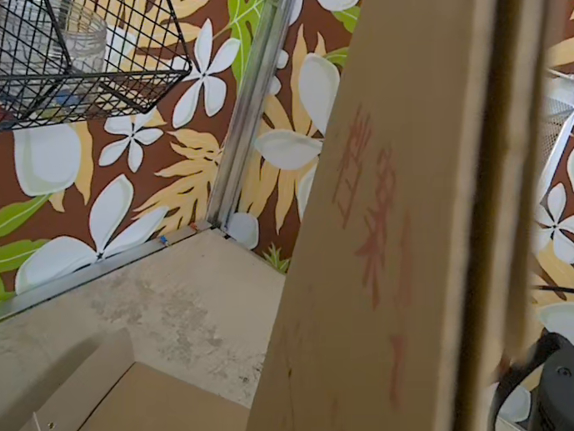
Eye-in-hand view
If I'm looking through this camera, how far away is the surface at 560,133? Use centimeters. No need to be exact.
66
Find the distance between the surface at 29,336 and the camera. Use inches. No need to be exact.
26
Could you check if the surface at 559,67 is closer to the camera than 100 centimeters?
yep
